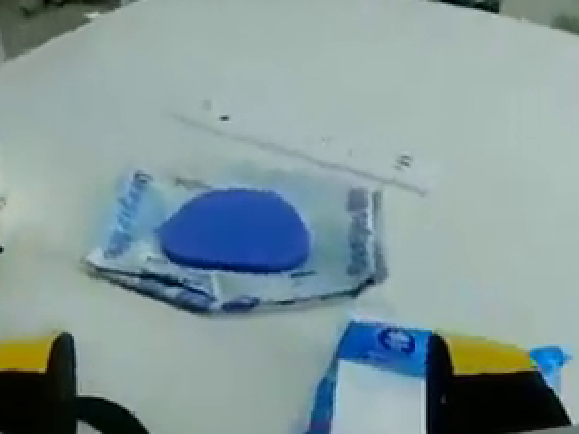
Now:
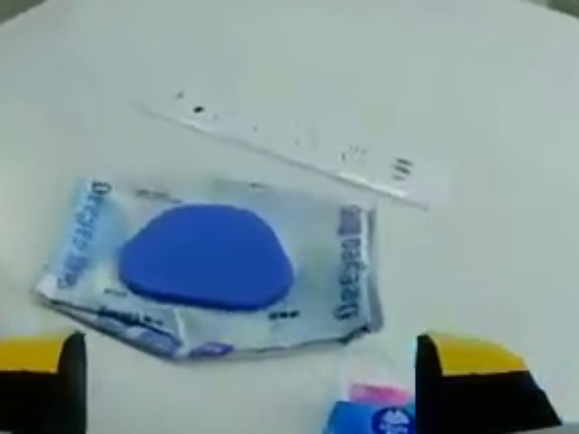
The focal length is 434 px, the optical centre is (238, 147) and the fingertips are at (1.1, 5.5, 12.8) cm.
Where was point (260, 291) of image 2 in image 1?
[283, 257]
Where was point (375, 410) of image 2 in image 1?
[381, 329]
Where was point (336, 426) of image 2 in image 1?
[347, 340]
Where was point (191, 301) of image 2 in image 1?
[222, 266]
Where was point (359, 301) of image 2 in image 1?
[366, 259]
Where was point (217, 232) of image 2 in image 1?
[245, 210]
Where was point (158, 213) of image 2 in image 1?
[193, 197]
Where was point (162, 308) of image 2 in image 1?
[198, 272]
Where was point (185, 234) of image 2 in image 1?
[217, 212]
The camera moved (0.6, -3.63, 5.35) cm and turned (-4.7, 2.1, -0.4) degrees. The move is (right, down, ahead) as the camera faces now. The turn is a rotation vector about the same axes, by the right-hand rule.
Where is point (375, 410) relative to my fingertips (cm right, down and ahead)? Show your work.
Match in image 1: (381, 329)
Lens distortion: too large to triangulate
Depth by eye ~ 15.2 cm
Right of the camera ~ 5.8 cm
Down from the camera ~ 11.1 cm
Offset = (right, down, depth) - fingertips = (5.8, 11.1, 15.2) - (1.1, 5.5, 12.8) = (4.7, 5.6, 2.4) cm
Between the fingers? no
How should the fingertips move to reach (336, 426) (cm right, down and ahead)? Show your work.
Match in image 1: (347, 340)
Lens distortion: too large to triangulate
Depth by eye ~ 14.9 cm
Right of the camera ~ 4.1 cm
Down from the camera ~ 11.6 cm
Offset = (right, down, depth) - fingertips = (4.1, 11.6, 14.9) - (1.1, 5.5, 12.8) = (3.0, 6.1, 2.1) cm
Between the fingers? no
